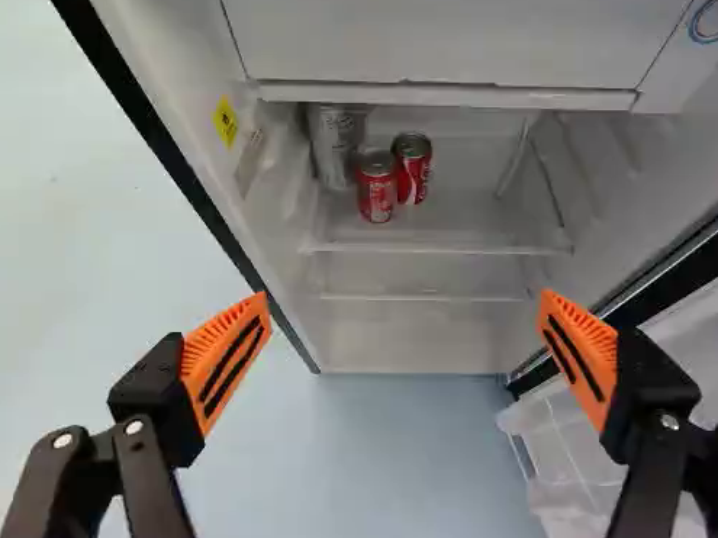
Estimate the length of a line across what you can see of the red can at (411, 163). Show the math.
Actual size ≈ 10.7 cm
Opposite edges: (411, 132), (411, 203)
Apparent size = 203 - 132 = 71 px
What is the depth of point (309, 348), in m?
0.620
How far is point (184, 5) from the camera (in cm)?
21.3
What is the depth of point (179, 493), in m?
0.088
